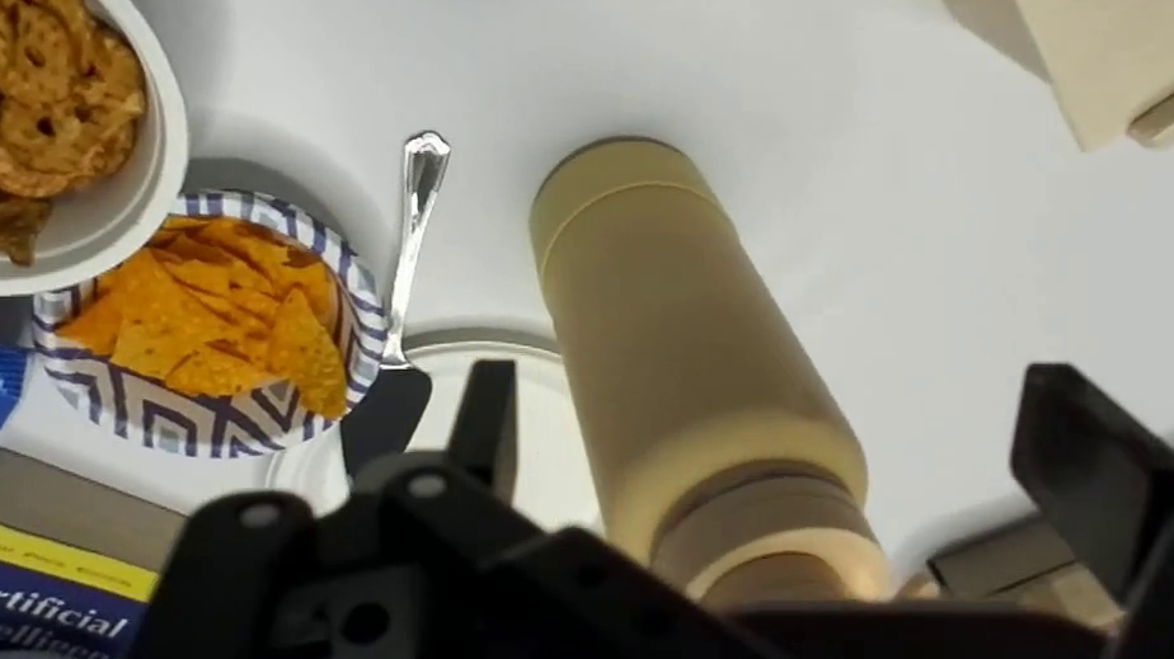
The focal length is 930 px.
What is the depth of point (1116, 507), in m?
0.13
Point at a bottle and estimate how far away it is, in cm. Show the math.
Pixel: (699, 349)
Opposite edges: (577, 412), (806, 352)
Size in pixels = √((806 − 577)² + (412 − 352)²) = 237 px
Real size ≈ 8.5 cm
Depth = focal length × real size ÷ size in pixels = 930 × 8.5 ÷ 237 = 33.4 cm
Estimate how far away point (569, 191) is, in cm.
42.7
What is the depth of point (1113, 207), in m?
0.53
